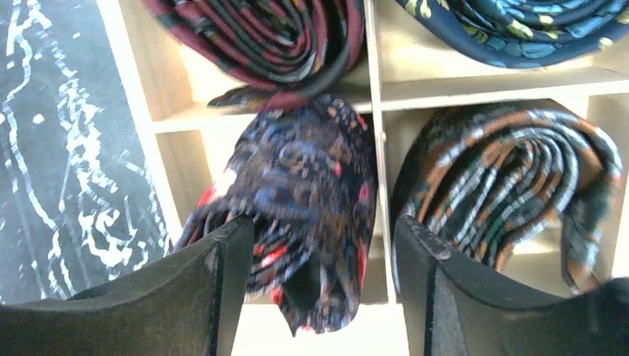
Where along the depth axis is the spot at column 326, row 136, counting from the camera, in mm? 155 mm
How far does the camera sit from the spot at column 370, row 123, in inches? 7.5 in
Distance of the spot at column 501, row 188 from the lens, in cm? 18.2 cm
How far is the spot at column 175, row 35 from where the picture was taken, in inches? 6.1 in
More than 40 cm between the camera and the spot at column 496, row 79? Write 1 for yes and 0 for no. 0
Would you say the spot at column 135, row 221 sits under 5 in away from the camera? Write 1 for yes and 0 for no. 0
